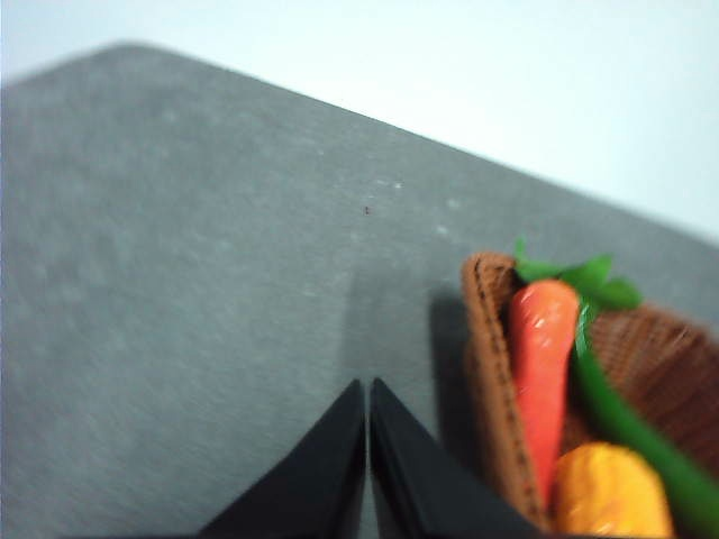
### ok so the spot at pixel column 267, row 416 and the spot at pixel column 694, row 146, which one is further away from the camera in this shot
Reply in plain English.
Between the spot at pixel column 267, row 416 and the spot at pixel column 694, row 146, the one lying at greater depth is the spot at pixel column 694, row 146.

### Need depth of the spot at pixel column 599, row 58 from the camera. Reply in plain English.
The range from the camera to the spot at pixel column 599, row 58 is 0.663m.

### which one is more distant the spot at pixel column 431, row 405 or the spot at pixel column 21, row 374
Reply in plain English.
Between the spot at pixel column 431, row 405 and the spot at pixel column 21, row 374, the more distant from the lens is the spot at pixel column 431, row 405.

